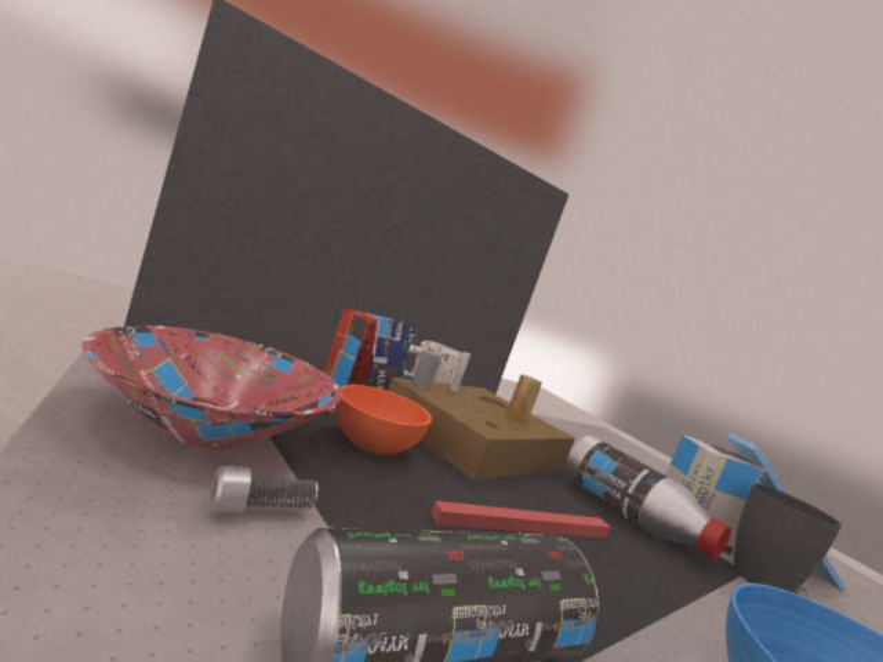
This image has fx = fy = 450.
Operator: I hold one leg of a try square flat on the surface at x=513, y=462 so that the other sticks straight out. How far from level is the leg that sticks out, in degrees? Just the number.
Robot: 0
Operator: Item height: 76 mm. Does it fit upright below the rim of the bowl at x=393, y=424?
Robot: no
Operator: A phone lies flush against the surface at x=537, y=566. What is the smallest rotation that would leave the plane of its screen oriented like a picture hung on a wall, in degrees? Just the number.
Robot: 65
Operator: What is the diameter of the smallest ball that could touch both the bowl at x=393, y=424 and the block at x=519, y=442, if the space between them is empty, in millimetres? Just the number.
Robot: 22
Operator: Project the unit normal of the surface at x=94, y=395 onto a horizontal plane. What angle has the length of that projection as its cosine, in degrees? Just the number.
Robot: 90
